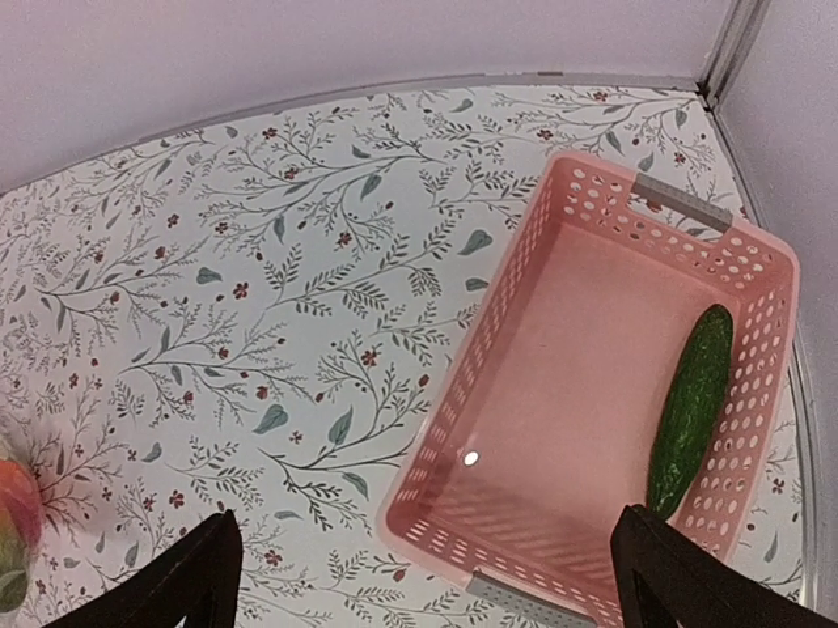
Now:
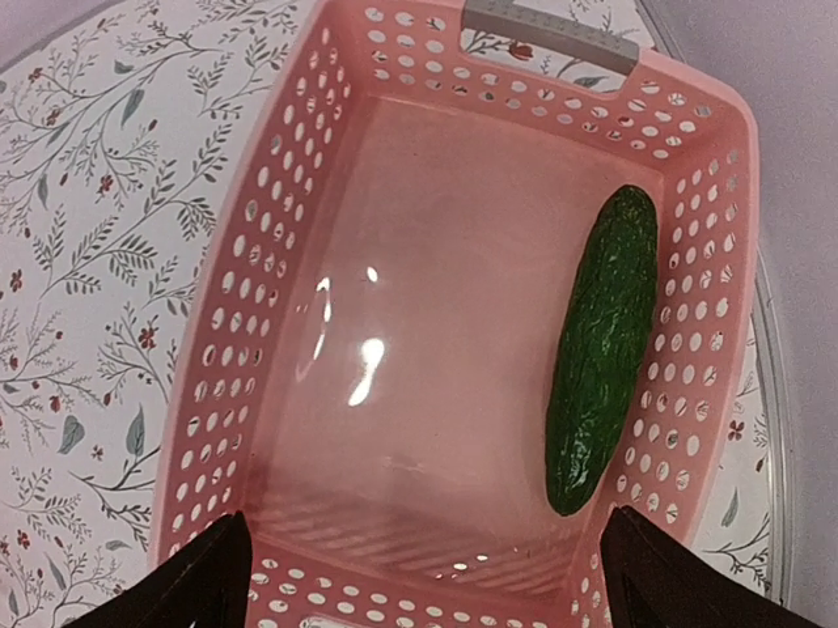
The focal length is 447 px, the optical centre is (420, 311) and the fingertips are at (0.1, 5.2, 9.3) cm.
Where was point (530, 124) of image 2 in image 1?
[657, 258]
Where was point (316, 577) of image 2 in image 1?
[475, 548]
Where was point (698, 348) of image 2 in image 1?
[752, 409]
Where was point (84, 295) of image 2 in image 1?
[314, 316]
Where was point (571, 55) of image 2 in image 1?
[690, 216]
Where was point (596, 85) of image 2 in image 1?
[701, 234]
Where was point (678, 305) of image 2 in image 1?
[743, 383]
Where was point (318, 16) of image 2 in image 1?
[550, 169]
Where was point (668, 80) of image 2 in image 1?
[748, 237]
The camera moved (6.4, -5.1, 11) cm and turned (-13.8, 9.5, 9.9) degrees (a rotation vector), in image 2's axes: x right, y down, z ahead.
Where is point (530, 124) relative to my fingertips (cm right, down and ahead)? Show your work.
In image 1: (657, 258)
Lens distortion: too large to triangulate
Depth ≈ 23.3 cm
Right of the camera ≈ 6.2 cm
Down from the camera ≈ -10.6 cm
Offset = (right, down, depth) − fingertips = (6.2, -10.6, 23.3) − (0.1, 5.2, 9.3) = (6.1, -15.8, 14.0) cm
Between the fingers? no
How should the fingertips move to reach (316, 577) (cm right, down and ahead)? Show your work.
In image 1: (475, 548)
Lens distortion: too large to triangulate
Depth ≈ 19.9 cm
Right of the camera ≈ -5.4 cm
Down from the camera ≈ 13.8 cm
Offset = (right, down, depth) − fingertips = (-5.4, 13.8, 19.9) − (0.1, 5.2, 9.3) = (-5.5, 8.6, 10.6) cm
Between the fingers? no
